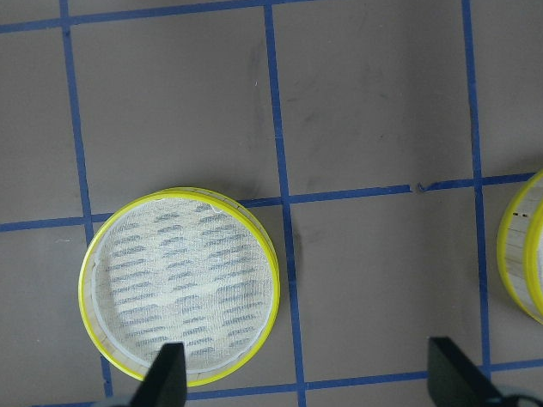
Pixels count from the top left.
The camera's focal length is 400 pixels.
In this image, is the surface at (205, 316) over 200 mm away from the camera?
Yes
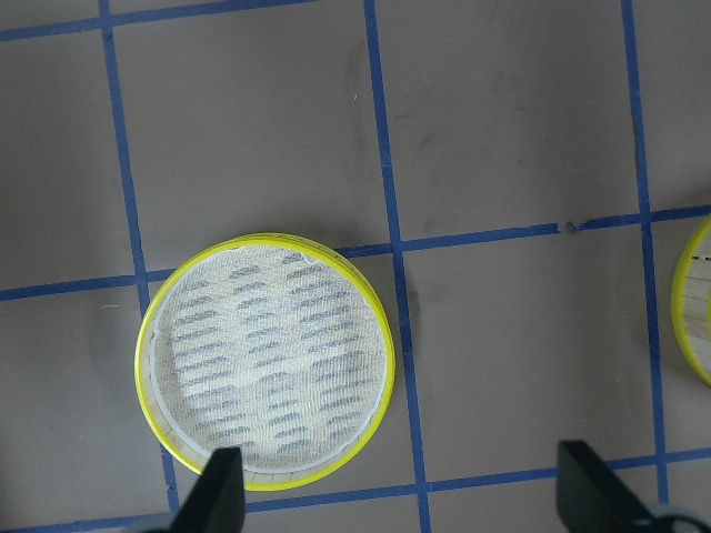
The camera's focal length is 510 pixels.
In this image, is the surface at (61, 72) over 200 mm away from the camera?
Yes
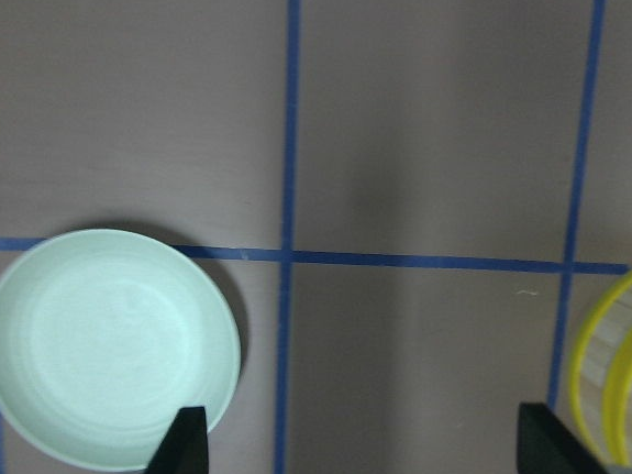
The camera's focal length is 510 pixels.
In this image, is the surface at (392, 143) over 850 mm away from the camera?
No
